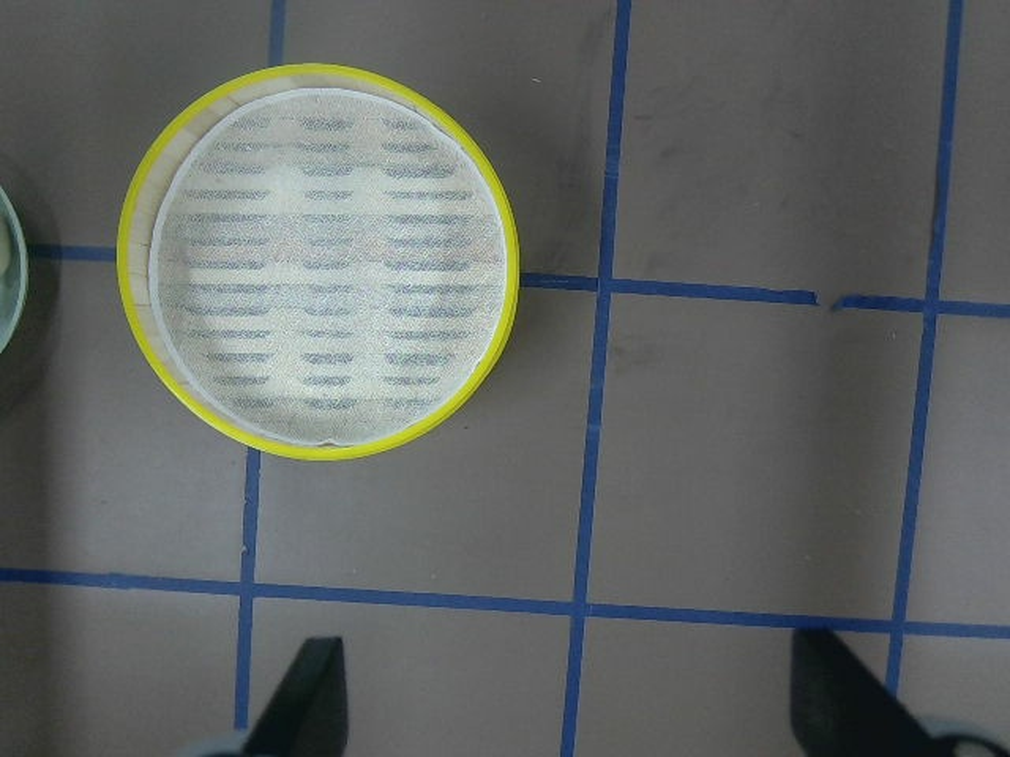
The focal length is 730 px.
Operator: What's the minimum gripper opening that fits around the steamer at (314, 451)?
(A) 12 cm
(B) 43 cm
(C) 7 cm
(D) 23 cm
Robot: D
Operator: The steamer at (314, 451) — depth?
(A) 43 cm
(B) 25 cm
Robot: A
